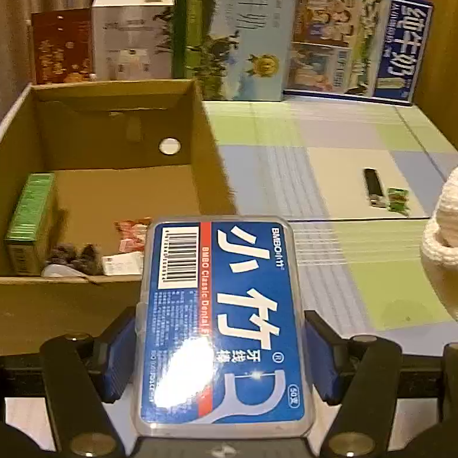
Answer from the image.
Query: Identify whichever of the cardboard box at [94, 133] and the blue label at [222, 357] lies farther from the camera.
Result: cardboard box
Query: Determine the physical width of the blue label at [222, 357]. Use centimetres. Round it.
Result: 5
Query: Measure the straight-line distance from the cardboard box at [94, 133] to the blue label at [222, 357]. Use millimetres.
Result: 487
